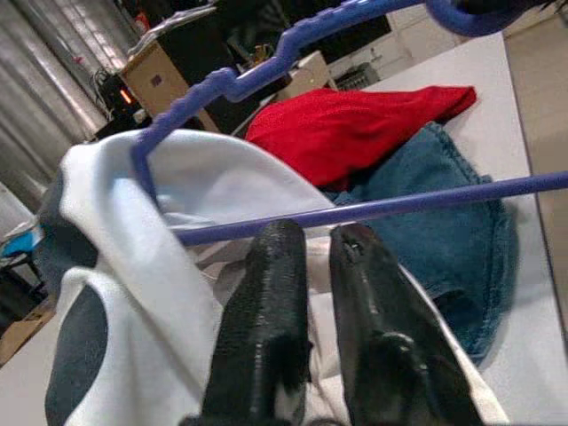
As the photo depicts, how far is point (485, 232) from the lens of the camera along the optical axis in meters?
0.243

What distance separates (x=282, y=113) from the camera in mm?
425

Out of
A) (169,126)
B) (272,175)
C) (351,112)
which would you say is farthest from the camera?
(351,112)

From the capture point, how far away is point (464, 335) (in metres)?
0.192

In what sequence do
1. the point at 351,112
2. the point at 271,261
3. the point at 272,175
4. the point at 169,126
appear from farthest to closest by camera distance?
the point at 351,112, the point at 272,175, the point at 169,126, the point at 271,261

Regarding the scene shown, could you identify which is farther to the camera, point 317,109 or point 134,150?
point 317,109

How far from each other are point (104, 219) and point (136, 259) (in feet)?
0.070

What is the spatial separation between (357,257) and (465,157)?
0.319 m

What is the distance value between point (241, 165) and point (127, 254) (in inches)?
3.23

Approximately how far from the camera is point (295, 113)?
0.412 m

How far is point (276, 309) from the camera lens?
2.44 inches

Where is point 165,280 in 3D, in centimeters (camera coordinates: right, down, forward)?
(-4.4, 2.4, 12.8)

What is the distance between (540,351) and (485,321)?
2.8cm

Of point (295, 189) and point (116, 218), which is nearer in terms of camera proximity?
point (116, 218)

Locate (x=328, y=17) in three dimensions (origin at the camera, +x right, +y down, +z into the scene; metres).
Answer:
(0.016, -0.074, 0.135)

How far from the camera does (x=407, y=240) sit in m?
0.266

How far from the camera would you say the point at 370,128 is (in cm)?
37.7

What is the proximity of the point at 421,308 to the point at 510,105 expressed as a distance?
400 millimetres

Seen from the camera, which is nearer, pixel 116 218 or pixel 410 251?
pixel 116 218

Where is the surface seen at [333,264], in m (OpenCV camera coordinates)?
(0.011, 0.013, 0.086)

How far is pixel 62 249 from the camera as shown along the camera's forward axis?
5.95 inches

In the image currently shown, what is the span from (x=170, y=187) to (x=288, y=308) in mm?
133

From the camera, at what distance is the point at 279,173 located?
0.650 feet
